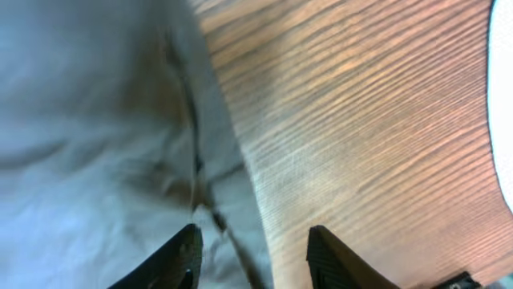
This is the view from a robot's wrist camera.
gripper advance to level with the grey fabric at 122,161 (cm) = 7
the grey fabric at 122,161 L/R = left
